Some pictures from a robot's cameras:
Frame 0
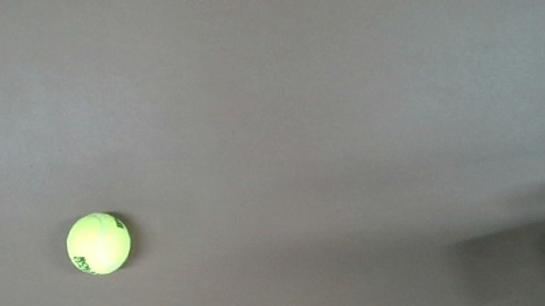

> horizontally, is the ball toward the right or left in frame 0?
left
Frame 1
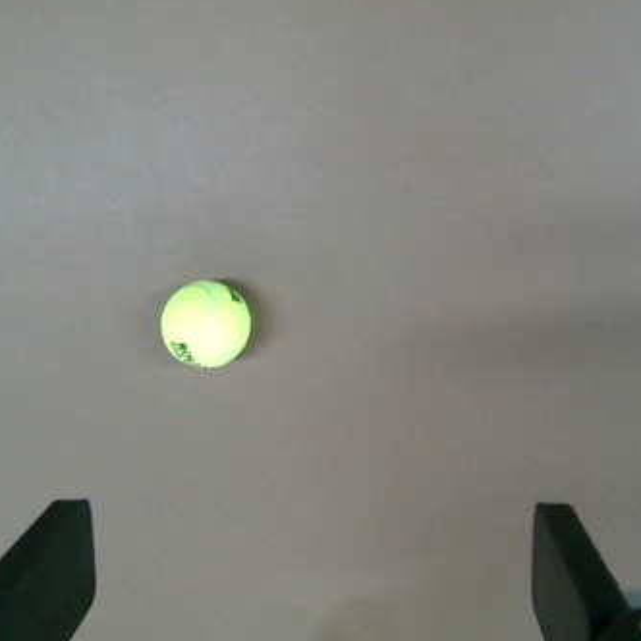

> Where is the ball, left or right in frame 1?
left
